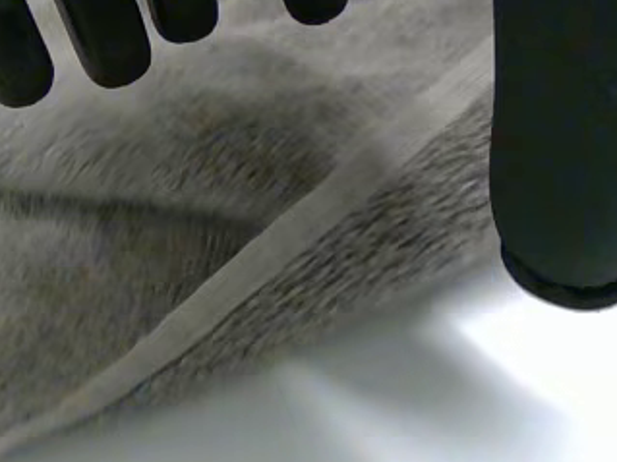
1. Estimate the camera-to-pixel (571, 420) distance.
around 22.9 cm
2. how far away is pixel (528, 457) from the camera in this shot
around 22.6 cm
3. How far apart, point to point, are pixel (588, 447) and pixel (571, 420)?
around 0.9 cm
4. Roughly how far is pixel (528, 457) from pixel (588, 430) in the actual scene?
around 1.9 cm
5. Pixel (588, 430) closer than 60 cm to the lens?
yes
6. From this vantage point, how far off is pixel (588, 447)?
around 22.5 cm
